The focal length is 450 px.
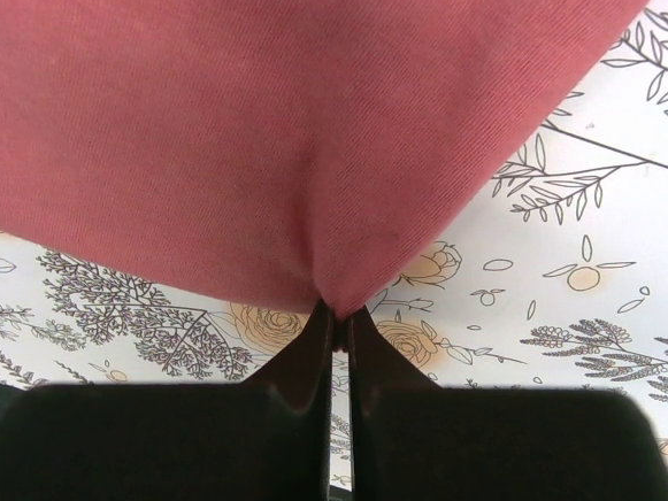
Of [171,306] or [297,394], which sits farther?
[171,306]

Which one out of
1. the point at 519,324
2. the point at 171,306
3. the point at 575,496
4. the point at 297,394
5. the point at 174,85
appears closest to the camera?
the point at 575,496

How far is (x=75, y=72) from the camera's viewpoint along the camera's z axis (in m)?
0.107

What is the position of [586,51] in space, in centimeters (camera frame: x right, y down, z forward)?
(5.2, -4.1, 9.0)

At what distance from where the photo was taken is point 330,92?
0.103 metres

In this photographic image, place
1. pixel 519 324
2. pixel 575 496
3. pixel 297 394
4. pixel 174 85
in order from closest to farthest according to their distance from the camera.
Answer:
pixel 575 496
pixel 297 394
pixel 174 85
pixel 519 324

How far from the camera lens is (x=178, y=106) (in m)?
0.111

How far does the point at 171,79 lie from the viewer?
0.107 meters

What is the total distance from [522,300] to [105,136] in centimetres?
12.8

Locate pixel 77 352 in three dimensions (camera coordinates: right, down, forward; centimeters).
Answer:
(-10.9, 4.3, 19.3)

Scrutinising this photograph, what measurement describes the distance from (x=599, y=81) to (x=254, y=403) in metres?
0.104

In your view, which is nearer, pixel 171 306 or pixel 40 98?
pixel 40 98

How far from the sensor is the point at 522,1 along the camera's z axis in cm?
8.5

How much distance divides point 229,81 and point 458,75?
5.2 centimetres

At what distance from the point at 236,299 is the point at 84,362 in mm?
97

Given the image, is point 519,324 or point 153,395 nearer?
point 153,395

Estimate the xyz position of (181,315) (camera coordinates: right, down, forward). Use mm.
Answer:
(-56, 24, 168)

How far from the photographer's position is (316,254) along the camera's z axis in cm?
12.7

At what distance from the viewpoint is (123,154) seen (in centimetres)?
12.0

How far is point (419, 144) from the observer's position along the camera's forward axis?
10.3cm

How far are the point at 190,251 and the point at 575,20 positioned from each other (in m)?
0.113

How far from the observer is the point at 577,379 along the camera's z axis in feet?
0.517

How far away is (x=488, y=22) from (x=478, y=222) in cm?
5.4
